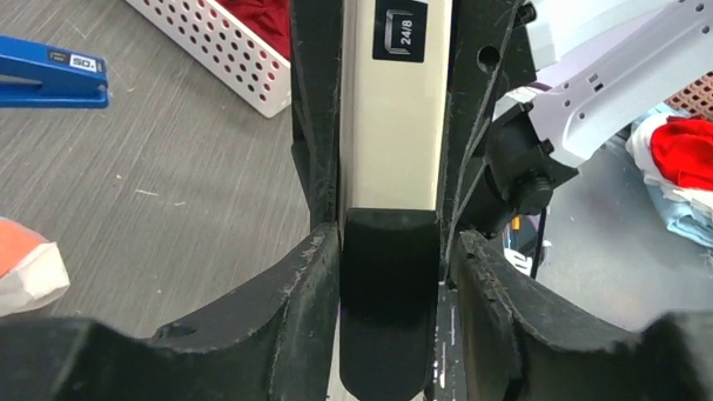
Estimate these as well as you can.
Query: How much do the fingers need to go left or right to get in line with the blue stapler?
Result: 27.0 cm to the left.
Query: How far should the end effector advance along its axis to be level with the blue stapler?
Result: 23.2 cm.
